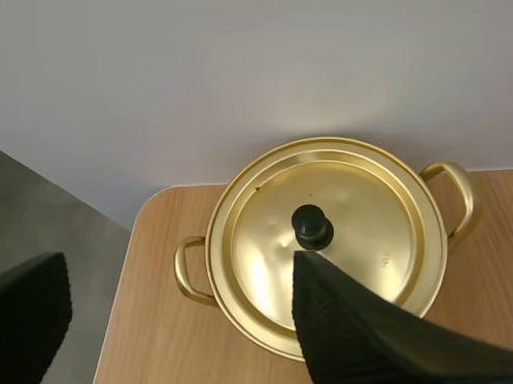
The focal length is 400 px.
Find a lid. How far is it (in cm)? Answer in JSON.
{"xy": [341, 199], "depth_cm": 30.3}
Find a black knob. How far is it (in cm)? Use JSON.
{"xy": [313, 229], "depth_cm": 27.1}
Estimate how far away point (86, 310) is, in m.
1.240
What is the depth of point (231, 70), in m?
0.275
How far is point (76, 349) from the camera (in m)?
1.183
